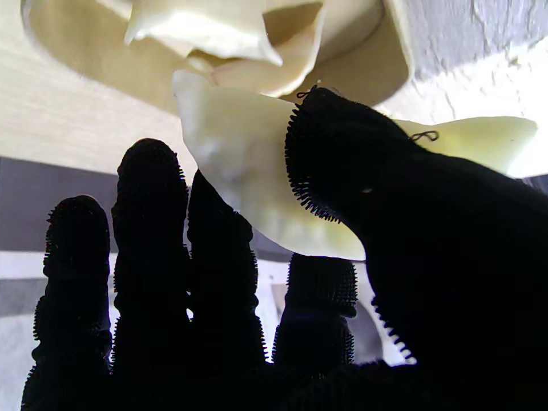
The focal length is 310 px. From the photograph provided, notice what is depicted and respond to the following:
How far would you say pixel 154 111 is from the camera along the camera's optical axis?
250 millimetres

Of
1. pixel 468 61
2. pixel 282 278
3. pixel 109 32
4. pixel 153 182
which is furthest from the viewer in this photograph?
pixel 282 278

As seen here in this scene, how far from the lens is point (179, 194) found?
0.310ft

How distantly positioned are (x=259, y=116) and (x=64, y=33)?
0.089 metres

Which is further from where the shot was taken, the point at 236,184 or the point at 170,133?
the point at 170,133

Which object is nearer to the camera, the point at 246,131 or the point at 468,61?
the point at 246,131

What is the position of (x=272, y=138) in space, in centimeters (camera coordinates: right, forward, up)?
(-0.1, 9.4, 2.0)

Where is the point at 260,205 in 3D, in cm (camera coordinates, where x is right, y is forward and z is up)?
(-0.5, 10.1, 0.0)

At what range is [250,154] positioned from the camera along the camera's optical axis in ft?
0.311

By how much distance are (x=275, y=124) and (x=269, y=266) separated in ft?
1.831

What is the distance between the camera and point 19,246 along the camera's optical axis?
274 mm

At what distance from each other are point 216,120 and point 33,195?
313mm

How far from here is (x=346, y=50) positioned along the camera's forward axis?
198 millimetres

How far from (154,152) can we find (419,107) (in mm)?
295

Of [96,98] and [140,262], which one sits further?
[96,98]

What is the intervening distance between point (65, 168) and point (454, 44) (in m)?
0.382

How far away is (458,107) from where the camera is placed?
12.90 inches

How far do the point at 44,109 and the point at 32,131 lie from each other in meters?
0.043

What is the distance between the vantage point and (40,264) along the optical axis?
0.284 meters

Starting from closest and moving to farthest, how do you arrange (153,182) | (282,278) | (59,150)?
(153,182), (59,150), (282,278)

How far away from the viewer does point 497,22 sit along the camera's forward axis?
0.686ft

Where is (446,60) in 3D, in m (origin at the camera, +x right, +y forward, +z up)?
(0.122, 0.244, 0.104)

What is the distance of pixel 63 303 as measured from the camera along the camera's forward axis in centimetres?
8.7
